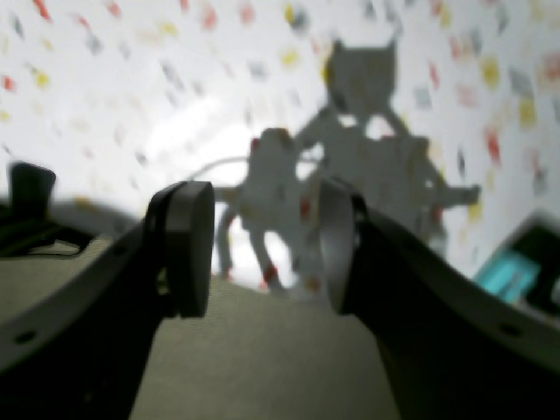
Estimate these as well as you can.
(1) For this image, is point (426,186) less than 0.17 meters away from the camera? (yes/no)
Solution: no
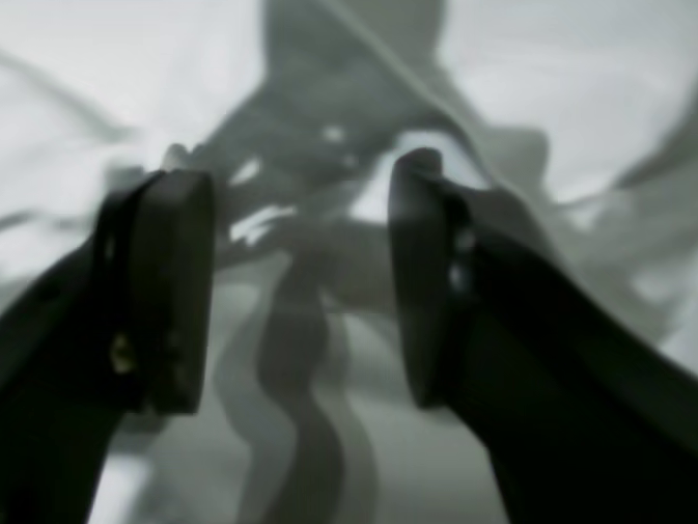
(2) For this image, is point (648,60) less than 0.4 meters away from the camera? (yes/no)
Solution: yes
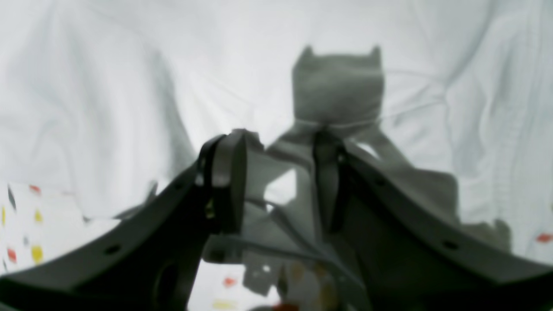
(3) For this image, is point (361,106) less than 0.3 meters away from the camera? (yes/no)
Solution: yes
